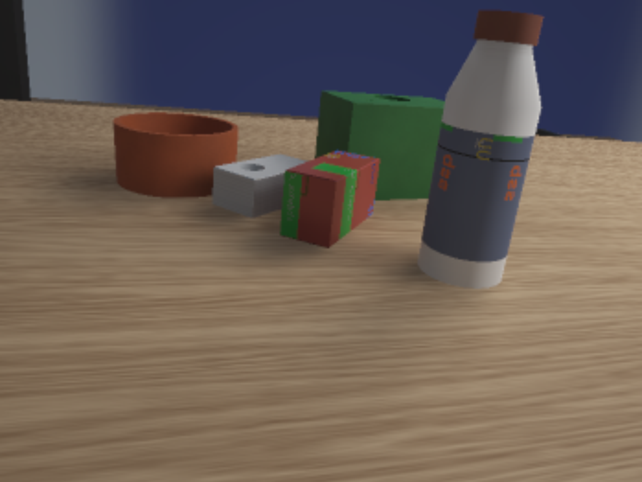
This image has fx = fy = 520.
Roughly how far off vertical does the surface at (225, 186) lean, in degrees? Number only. 0
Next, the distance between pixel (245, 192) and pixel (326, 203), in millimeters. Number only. 65
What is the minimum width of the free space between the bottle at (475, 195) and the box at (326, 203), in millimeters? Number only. 48
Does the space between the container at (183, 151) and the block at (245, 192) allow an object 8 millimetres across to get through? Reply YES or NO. YES.
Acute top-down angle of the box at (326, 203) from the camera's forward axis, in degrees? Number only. 23
